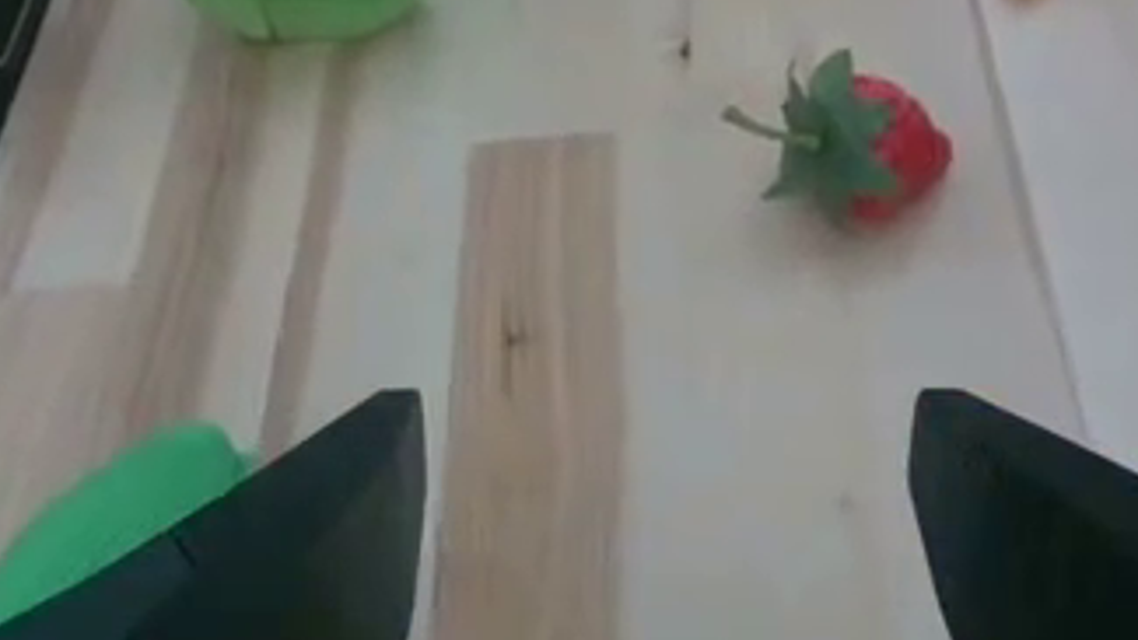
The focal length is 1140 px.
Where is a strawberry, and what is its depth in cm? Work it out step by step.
Pixel: (866, 155)
Edges: (768, 189), (914, 99)
Apparent size = √((914 - 768)² + (189 - 99)²) = 172 px
Real size ≈ 3.9 cm
Distance = focal length × real size / apparent size = 1140 × 3.9 / 172 = 25.8 cm
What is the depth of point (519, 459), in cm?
24.5
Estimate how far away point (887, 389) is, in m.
0.24
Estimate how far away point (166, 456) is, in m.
0.22
